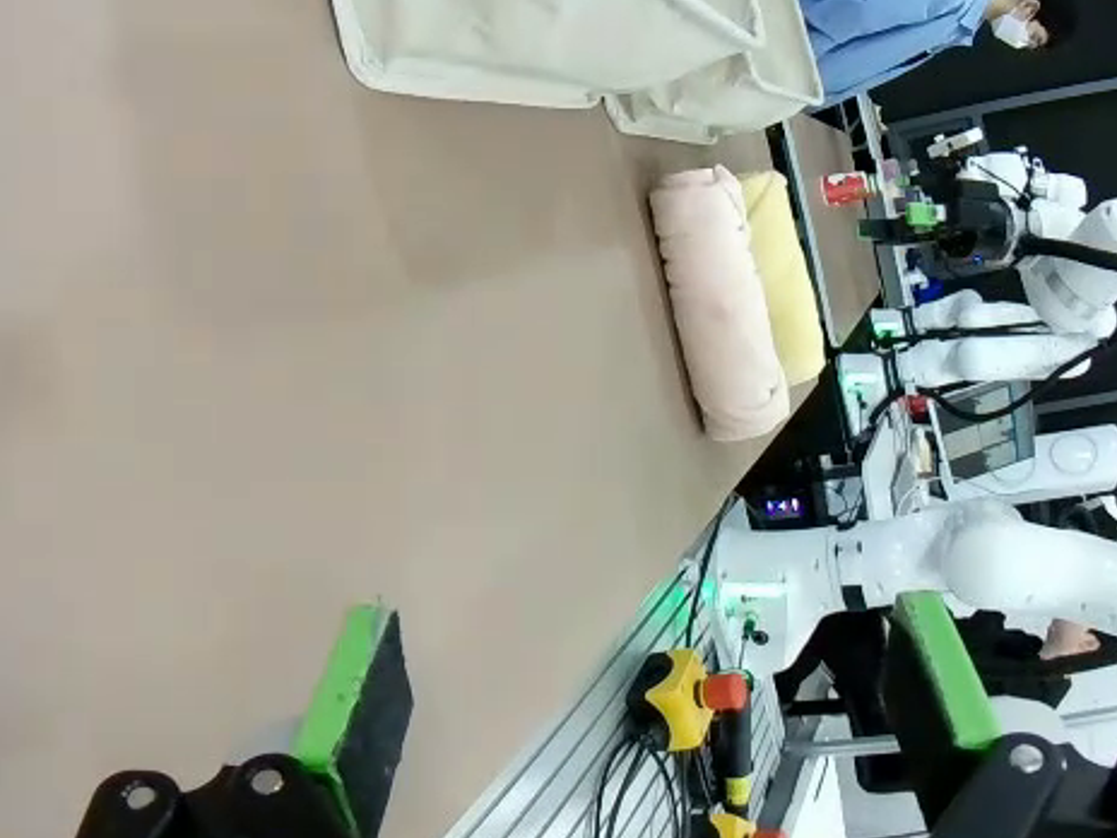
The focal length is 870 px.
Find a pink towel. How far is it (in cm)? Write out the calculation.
Pixel: (740, 388)
Edge pixels: (688, 173), (751, 437)
Span in the image = sqrt((751 - 688)^2 + (437 - 173)^2) = 271 px
Actual span ≈ 21.2 cm
Distance = focal length * actual span / span in the image = 870 * 21.2 / 271 = 68.1 cm
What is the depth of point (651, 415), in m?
0.618
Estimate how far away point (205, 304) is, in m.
0.273
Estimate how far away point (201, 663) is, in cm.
24.5
